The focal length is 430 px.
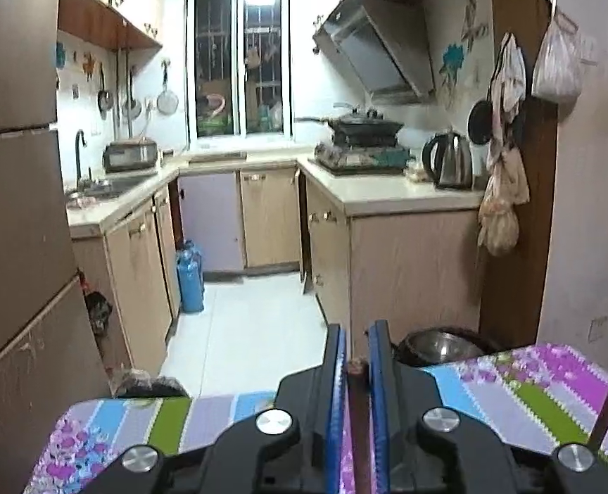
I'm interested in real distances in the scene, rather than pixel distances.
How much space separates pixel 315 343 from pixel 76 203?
1264 mm

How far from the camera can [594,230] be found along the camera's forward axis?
46.95 inches

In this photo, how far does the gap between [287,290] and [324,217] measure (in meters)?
0.988

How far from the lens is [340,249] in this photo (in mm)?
1559

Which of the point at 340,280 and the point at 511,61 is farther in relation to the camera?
the point at 340,280

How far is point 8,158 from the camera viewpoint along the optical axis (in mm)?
642

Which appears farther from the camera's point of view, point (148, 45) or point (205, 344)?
point (148, 45)

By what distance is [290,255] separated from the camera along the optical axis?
2.901m

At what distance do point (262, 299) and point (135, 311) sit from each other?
1.096 metres

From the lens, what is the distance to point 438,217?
4.598ft

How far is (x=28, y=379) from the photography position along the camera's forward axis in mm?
649

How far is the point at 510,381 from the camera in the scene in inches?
20.66

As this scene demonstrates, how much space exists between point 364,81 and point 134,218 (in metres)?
1.580

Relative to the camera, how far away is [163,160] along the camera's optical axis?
2.960 metres

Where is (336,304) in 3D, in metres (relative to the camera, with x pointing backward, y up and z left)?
(-1.807, -0.241, -0.135)

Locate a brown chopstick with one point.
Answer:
(360, 473)

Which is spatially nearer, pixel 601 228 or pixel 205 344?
pixel 601 228

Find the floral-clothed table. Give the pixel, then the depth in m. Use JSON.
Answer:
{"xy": [497, 388], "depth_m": 0.514}

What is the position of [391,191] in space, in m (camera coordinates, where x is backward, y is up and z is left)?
(-1.518, 0.198, -0.312)
